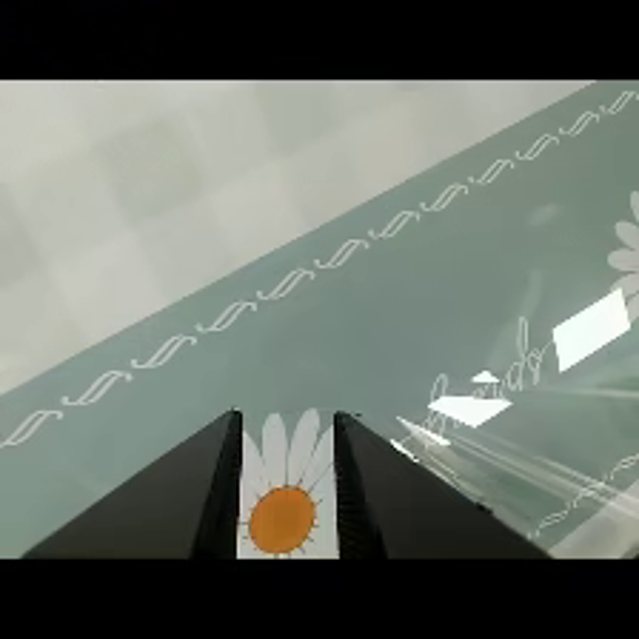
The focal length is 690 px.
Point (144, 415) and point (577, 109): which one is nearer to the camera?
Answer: I'd say point (144, 415).
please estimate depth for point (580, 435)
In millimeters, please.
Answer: It's roughly 438 millimeters from the lens.
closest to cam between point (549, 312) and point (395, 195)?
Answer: Looks like point (395, 195).
